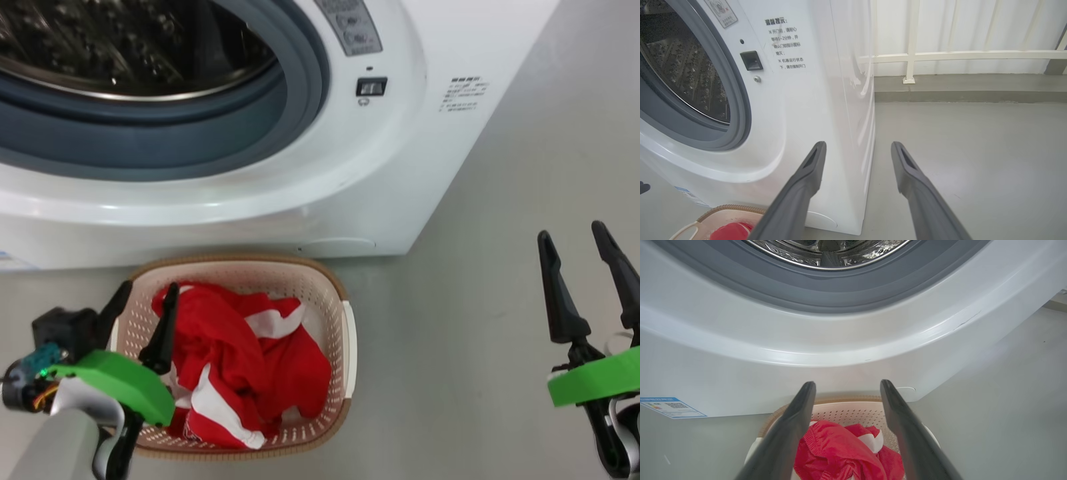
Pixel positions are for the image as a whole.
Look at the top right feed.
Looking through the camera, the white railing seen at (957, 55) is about 93.8 cm away.
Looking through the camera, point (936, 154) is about 64.9 cm away.
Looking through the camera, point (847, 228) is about 38.7 cm away.
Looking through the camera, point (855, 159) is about 33.2 cm away.
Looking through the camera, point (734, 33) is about 18.7 cm away.
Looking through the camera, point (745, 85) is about 22.7 cm away.
